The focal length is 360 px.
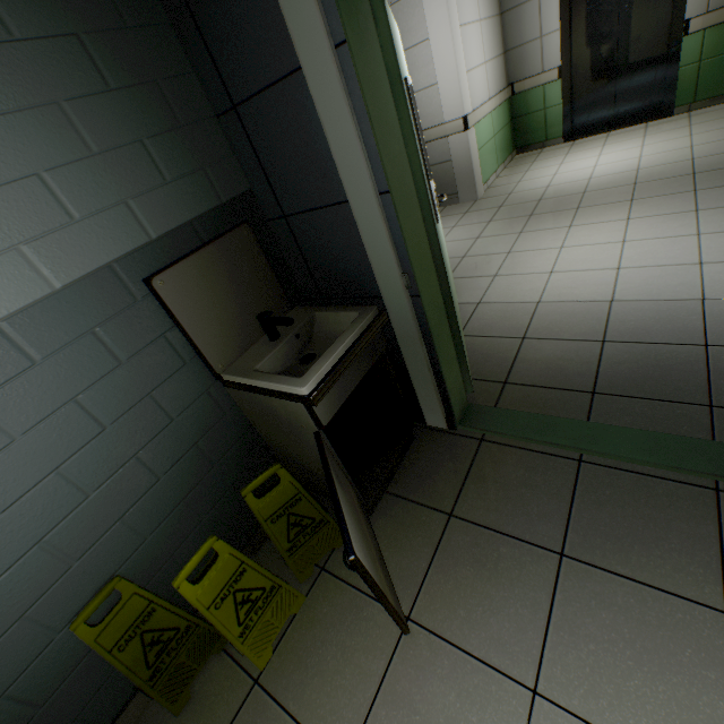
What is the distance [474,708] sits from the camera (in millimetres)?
1265

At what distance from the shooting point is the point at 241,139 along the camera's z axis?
1.68 meters

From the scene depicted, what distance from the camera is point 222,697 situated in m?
1.55

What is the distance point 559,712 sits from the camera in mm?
1191

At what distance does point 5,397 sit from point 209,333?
2.41ft

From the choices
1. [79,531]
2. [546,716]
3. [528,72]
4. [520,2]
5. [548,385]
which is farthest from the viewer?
[528,72]

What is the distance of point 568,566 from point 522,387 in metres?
1.10

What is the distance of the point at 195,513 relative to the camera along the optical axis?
175 cm

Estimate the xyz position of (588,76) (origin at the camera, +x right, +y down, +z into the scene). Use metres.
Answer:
(3.67, -4.63, 5.86)

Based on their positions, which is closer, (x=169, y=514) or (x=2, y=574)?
(x=2, y=574)

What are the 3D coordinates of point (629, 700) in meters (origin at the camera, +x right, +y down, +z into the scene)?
(0.86, 1.08, 1.16)

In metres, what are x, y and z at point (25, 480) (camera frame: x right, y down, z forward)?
(-1.16, 0.41, 1.25)

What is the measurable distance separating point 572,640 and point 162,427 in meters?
1.82

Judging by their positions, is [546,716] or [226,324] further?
[226,324]

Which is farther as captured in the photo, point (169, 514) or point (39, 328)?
point (169, 514)

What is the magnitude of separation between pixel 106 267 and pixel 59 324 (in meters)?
0.27

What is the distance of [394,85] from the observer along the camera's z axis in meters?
1.47

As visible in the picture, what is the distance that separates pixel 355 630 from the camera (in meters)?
1.58

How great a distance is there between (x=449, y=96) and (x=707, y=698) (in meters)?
6.02

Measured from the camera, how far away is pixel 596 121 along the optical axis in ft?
20.2

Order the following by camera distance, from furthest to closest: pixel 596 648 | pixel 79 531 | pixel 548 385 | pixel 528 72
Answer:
pixel 528 72, pixel 548 385, pixel 79 531, pixel 596 648

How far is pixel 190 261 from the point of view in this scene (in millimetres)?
1609

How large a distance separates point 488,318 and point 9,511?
9.99ft
